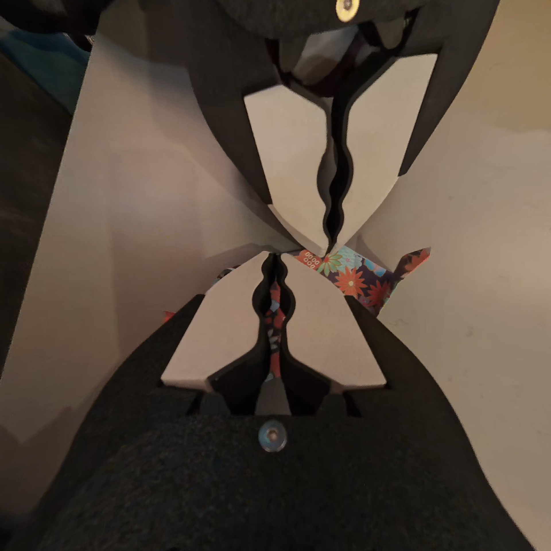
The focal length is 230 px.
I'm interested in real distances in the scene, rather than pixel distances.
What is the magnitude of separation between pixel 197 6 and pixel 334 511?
0.379ft

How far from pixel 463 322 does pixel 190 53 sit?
206 mm

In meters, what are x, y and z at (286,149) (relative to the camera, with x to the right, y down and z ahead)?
(0.004, -0.048, 0.088)

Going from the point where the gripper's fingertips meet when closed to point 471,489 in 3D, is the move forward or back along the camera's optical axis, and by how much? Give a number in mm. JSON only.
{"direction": "back", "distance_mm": 97}

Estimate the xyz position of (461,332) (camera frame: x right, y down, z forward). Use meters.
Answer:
(0.130, 0.040, 0.161)

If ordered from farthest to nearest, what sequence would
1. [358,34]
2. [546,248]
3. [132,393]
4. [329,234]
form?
[546,248] > [329,234] > [358,34] > [132,393]

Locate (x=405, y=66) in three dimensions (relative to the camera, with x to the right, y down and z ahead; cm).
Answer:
(4.1, -6.7, 7.4)

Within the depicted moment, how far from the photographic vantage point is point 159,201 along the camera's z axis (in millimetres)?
139

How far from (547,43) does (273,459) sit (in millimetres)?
320

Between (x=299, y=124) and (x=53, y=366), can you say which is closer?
(x=299, y=124)

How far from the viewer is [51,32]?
15.5cm

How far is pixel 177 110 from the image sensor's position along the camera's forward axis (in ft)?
0.461

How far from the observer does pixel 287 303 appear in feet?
0.320

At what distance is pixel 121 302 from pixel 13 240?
6.7 centimetres

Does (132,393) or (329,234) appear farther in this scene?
(329,234)

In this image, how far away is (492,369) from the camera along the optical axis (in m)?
0.163

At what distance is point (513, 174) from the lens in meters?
0.168

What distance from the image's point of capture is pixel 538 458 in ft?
0.544

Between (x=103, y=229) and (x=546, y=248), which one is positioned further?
(x=546, y=248)

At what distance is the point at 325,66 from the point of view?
0.088 meters

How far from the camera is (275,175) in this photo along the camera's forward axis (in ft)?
0.311

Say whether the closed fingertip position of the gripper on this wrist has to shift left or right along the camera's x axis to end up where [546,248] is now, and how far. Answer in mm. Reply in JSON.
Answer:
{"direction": "right", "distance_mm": 200}

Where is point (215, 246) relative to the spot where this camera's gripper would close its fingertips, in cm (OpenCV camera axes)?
(-3.6, -0.7, -0.1)

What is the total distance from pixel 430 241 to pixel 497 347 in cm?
9.0

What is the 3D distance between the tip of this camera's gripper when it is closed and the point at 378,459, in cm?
11.0

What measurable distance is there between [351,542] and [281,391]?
0.113 metres

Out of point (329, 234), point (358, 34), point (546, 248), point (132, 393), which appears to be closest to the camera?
point (132, 393)
